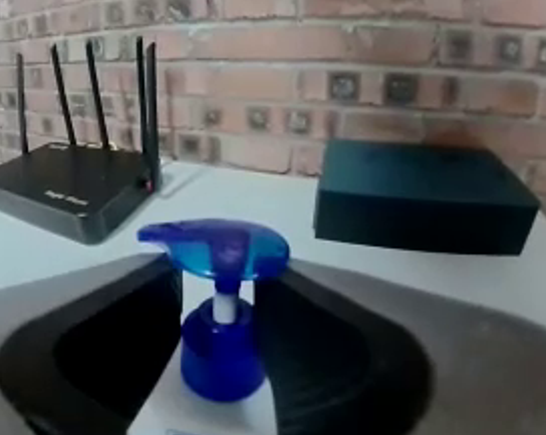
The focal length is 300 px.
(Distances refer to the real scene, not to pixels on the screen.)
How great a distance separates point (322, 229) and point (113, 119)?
17.32 inches

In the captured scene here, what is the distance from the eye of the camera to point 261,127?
0.458 metres

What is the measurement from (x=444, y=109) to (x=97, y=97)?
1.744 feet

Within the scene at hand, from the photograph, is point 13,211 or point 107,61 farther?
point 107,61

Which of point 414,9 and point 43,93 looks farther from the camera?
point 43,93

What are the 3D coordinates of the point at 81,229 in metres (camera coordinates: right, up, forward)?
(-0.209, -0.026, 0.308)

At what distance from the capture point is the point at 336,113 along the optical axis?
0.422 meters

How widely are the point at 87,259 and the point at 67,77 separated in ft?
1.421

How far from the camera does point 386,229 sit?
0.337m

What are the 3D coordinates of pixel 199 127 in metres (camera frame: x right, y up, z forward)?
(-0.121, 0.146, 0.481)

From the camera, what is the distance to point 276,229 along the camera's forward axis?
37.7 centimetres

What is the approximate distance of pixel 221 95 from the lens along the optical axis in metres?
0.441

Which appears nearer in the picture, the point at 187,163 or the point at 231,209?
the point at 231,209

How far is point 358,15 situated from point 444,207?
0.852 feet

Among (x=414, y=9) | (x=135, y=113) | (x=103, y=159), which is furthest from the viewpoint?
(x=135, y=113)

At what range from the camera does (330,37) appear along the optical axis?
363 millimetres

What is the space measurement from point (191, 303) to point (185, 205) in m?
0.167

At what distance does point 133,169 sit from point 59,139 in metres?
0.367

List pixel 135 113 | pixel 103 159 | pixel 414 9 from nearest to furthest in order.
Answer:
pixel 414 9 → pixel 103 159 → pixel 135 113

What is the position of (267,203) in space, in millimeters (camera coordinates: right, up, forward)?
(-7, 19, 425)

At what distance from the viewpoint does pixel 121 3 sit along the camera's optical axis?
37.9cm

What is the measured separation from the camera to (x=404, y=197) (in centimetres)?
31.3

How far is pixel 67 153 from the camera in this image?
42.4cm
